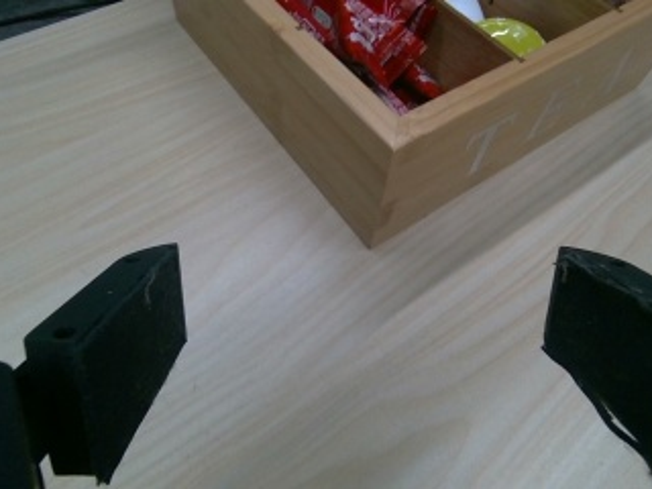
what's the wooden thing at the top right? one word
Box
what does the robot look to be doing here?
The open gripper is over the table near a wooden box, possibly about to pick something up.
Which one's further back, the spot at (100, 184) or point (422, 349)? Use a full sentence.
Between point (422, 349) and the spot at (100, 184), the one that lies farther from the camera is the spot at (100, 184).
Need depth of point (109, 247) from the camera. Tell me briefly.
Point (109, 247) has a depth from the camera of 22.7 cm.
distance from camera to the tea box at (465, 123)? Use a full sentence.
The distance between the lens and the tea box at (465, 123) is 18.4 cm.
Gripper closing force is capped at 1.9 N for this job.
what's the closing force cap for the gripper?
The closing force is capped at 1.9 N.
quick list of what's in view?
wooden box, red packets, yellow-green item, table, black gripper fingers
